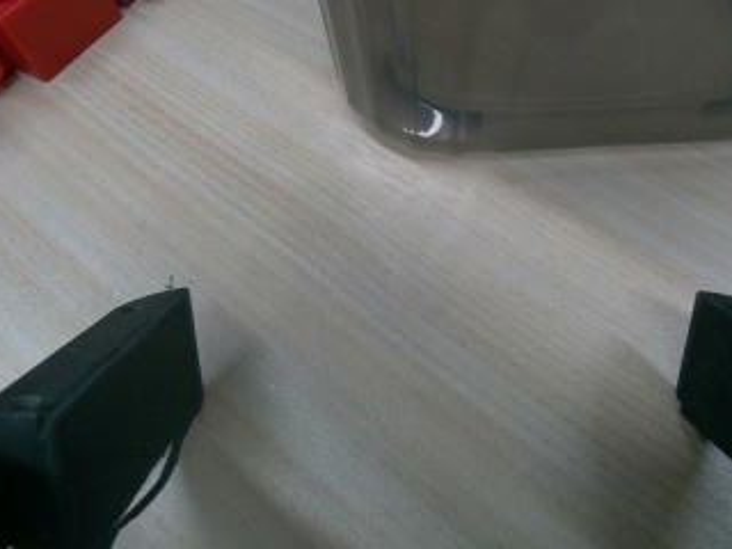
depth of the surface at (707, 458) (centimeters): 8.7
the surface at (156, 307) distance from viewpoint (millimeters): 75
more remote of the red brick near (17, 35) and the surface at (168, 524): red brick near (17, 35)
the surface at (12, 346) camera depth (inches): 4.1
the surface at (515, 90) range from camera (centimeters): 12.9
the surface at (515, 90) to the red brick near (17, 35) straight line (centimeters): 12.6
